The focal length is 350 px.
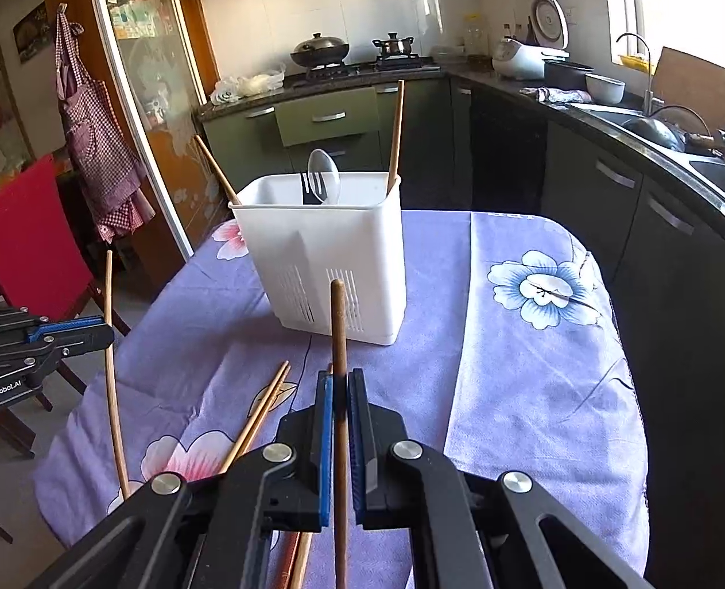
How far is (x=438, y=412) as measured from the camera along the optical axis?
0.943 feet

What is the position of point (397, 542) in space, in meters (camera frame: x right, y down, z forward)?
(0.029, 0.177, 0.208)

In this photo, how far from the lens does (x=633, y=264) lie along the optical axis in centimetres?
61.4

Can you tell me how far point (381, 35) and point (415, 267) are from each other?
2.065 m

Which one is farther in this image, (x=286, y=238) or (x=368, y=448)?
(x=286, y=238)

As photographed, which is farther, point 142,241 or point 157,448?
point 142,241

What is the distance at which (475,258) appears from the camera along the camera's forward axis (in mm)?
440

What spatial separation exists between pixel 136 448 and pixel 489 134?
1.471m

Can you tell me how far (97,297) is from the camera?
121.8 cm

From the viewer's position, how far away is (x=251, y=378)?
0.340 m

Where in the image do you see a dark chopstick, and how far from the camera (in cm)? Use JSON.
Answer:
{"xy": [338, 333], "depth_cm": 14.5}

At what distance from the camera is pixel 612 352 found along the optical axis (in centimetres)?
29.9

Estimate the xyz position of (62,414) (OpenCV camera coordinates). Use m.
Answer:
(-1.394, 0.566, 1.138)

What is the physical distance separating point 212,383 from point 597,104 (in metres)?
1.287

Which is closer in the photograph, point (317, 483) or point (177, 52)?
point (317, 483)

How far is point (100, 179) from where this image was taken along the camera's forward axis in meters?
1.005

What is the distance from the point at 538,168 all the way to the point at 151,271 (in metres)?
1.642

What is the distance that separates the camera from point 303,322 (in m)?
0.368
